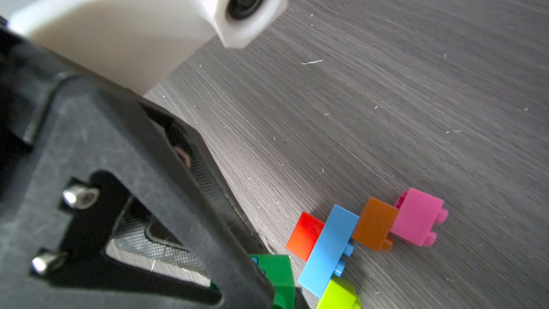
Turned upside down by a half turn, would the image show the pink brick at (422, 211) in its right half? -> no
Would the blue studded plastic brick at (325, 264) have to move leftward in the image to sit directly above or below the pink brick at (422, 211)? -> no
